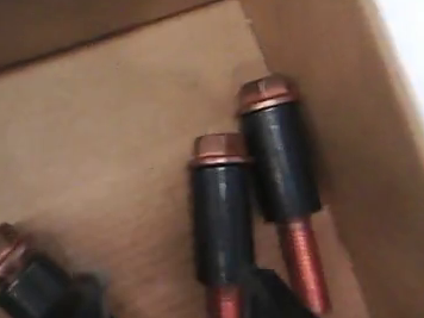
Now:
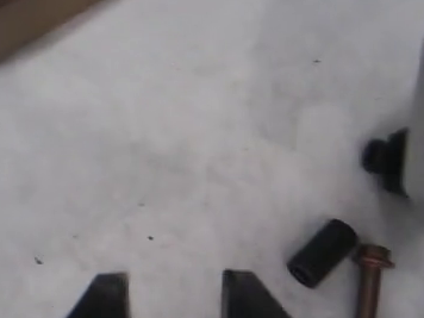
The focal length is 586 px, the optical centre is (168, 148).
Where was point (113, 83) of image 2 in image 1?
out of view
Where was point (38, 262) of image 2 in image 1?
out of view
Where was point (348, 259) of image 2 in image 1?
out of view
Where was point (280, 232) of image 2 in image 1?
out of view
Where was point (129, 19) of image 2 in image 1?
out of view
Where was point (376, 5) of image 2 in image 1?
out of view
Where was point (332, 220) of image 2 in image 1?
out of view
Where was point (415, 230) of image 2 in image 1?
out of view
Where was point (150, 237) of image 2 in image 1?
out of view
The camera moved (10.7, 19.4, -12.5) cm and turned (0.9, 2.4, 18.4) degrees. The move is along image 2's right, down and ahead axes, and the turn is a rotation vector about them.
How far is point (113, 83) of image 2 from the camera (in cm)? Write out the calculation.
Same point in image 1: out of view, so can't triangulate
Estimated depth: about 29.1 cm
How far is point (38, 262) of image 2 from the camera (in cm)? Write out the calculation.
Same point in image 1: out of view, so can't triangulate
Estimated depth: about 26.1 cm
